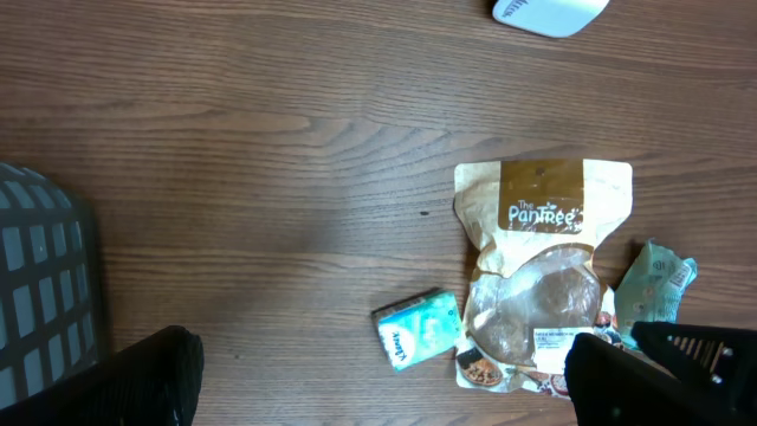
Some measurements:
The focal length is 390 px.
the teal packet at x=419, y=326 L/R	right
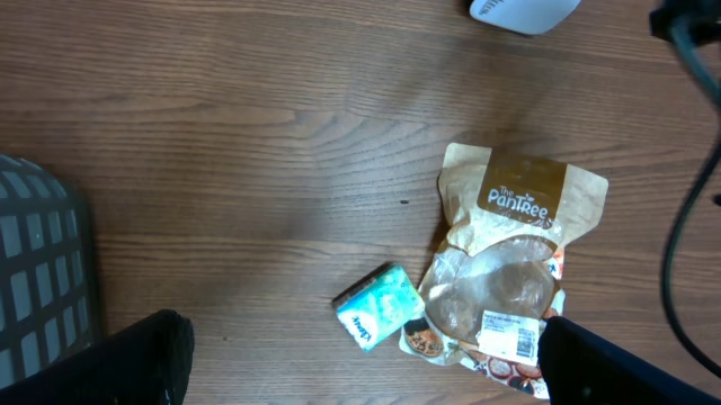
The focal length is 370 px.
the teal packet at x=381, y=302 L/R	right
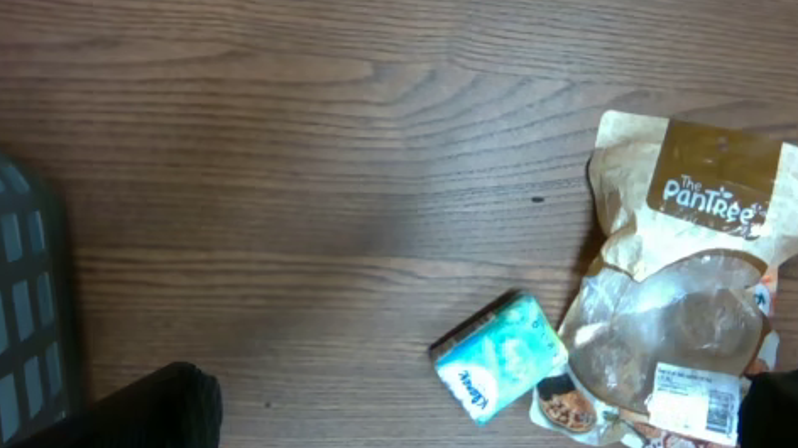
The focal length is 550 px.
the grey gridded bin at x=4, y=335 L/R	left
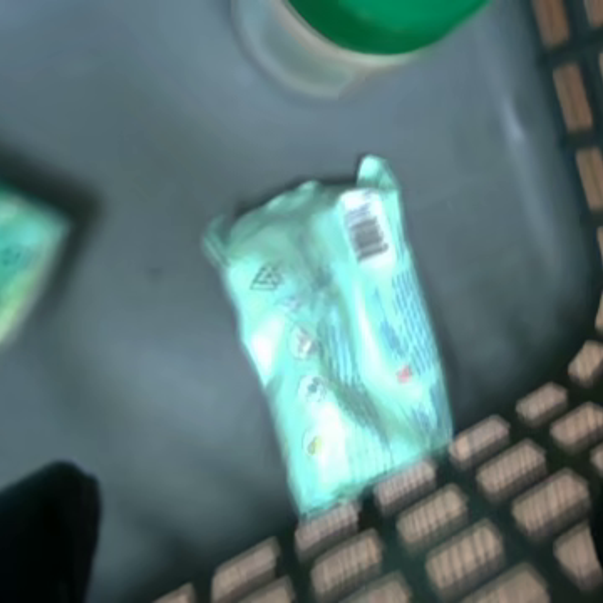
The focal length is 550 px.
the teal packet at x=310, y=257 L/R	left
